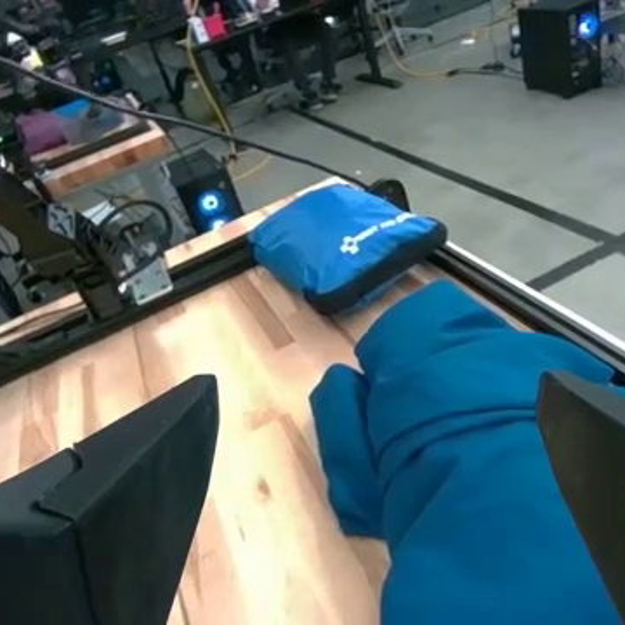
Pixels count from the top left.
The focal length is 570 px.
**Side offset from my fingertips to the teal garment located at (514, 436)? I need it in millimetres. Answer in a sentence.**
The left/right displacement of the teal garment located at (514, 436) relative to the tool tip is 93 millimetres to the right.

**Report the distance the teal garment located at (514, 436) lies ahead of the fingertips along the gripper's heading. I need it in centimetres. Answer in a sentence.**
The forward distance from the fingertips along the approach axis to the teal garment located at (514, 436) is 19.1 centimetres.

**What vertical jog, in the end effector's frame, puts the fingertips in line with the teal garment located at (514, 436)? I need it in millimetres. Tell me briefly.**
Move 131 millimetres down.

